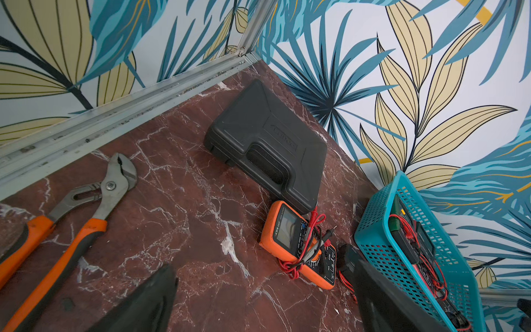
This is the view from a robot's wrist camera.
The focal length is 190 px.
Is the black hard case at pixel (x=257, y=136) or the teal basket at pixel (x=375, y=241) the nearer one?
The black hard case
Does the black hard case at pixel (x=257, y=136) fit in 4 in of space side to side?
No
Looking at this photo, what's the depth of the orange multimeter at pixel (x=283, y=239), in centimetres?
30.0 cm
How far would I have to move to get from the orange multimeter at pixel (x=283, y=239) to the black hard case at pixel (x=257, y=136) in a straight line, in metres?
0.169 m
